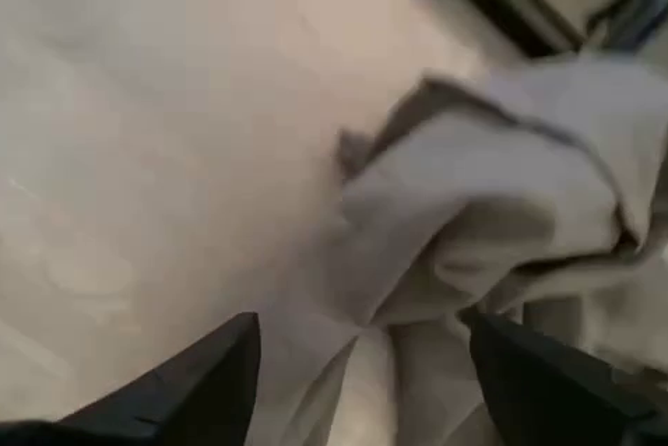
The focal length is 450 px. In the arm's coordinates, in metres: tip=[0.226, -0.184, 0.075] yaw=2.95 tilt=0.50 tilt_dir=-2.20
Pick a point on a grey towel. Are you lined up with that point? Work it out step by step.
Grey towel: pixel (523, 193)
Spot straight below the gripper: (330, 320)
Error right in the picture ≈ 0.046 m
Error up in the picture ≈ 0.037 m
Picture right, in the arm's axes = (cos(yaw), sin(yaw)) = (cos(2.95), sin(2.95)) = (-0.982, 0.190)
Picture up, in the arm's axes = (-sin(yaw), cos(yaw)) = (-0.190, -0.982)
Move = error right * picture right + error up * picture up = 0.046 * (-0.982, 0.190) + 0.037 * (-0.190, -0.982) = (-0.052, -0.028) m
Goal = tip + move = (0.226, -0.184) + (-0.052, -0.028) = (0.174, -0.212) m
Distance to move = sqrt((-0.052)^2 + (-0.028)^2) = 0.059 m
Lined up (within 0.02 m)? 0.059 >= 0.02, so no
